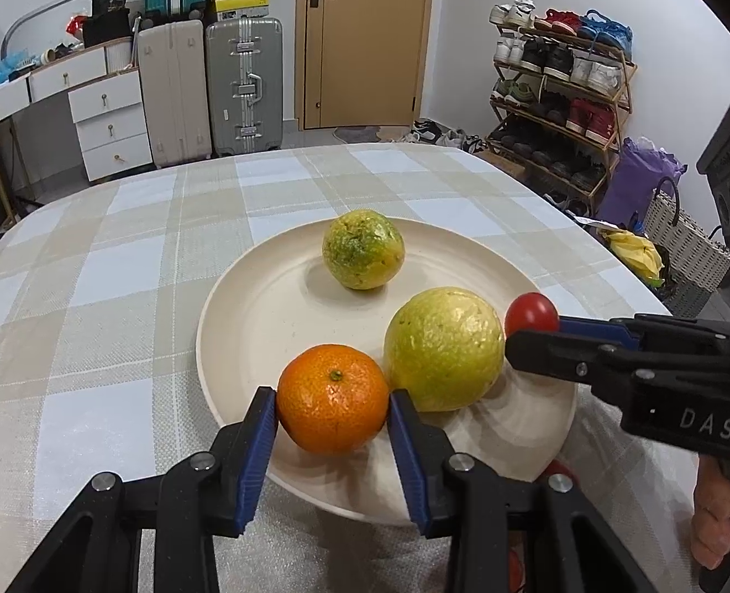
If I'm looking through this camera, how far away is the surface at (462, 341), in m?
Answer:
Its depth is about 0.143 m.
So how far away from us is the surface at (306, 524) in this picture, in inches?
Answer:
It's 5.2 in away.
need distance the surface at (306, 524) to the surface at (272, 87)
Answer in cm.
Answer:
About 204.7 cm.
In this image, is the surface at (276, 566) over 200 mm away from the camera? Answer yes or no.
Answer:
No.
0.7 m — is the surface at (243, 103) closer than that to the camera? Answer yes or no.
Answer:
No.
